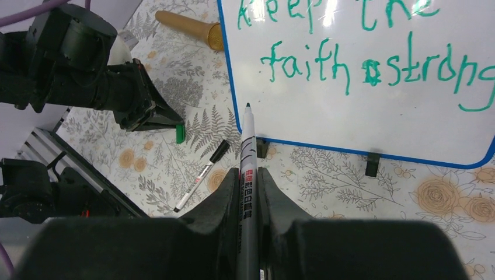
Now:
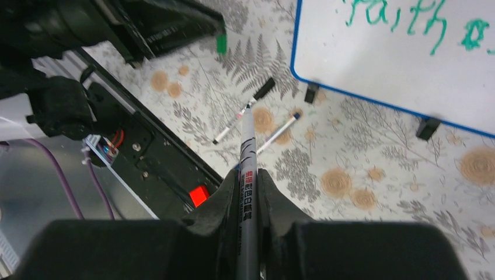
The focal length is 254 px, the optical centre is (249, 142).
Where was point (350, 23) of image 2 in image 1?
[273, 79]
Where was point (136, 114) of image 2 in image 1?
[103, 192]
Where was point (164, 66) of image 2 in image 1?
[131, 144]
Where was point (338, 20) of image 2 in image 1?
[263, 79]
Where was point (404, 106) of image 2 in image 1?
[344, 146]
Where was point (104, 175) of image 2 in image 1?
hidden
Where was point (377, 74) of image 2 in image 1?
[310, 120]
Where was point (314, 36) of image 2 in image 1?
[249, 96]
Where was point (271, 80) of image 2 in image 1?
[224, 142]
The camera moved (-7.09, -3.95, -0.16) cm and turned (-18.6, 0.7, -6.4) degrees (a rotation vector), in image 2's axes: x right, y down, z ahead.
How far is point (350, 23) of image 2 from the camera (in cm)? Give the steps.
In image 1: (273, 79)
Lens distortion: small
With the camera's turn undone = (273, 79) rotated by (18.6, -0.7, 6.4) degrees = (286, -16)
Disparity in x = 286 - 350 = -64 px
Pixels from centre = 286 - 249 = 37 px
Depth = (focal length × move right - pixels from centre × move ahead) / disparity = (254 × (-7.09) - 37 × (-0.16)) / (-64) = (-1800.86 - (-5.92)) / (-64) = -1794.94 / (-64) = 28.0 cm
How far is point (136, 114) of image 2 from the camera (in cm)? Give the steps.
In image 1: (103, 192)
Lens distortion: small
With the camera's turn undone = (103, 192) rotated by (18.6, -0.7, 6.4) degrees = (99, 92)
Disparity in x = 99 - 136 = -37 px
Pixels from centre = 99 - 249 = -150 px
Depth = (focal length × move right - pixels from centre × move ahead) / disparity = (254 × (-7.09) - (-150) × (-0.16)) / (-37) = (-1800.86 - 24) / (-37) = -1824.86 / (-37) = 49.3 cm
